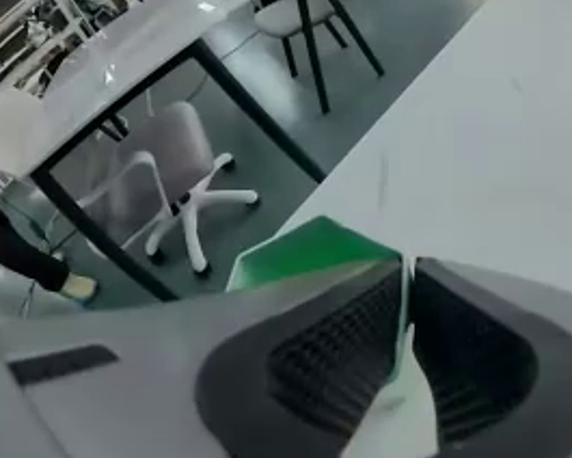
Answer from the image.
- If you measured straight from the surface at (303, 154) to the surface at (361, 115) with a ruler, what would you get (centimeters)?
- 52.0 cm
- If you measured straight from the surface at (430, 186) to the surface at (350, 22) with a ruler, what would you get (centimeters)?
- 126.4 cm
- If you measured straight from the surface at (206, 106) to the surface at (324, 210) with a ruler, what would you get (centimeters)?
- 201.3 cm
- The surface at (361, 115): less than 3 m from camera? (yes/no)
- yes
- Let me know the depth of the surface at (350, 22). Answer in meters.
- 1.169 m
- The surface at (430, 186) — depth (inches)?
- 8.4 in
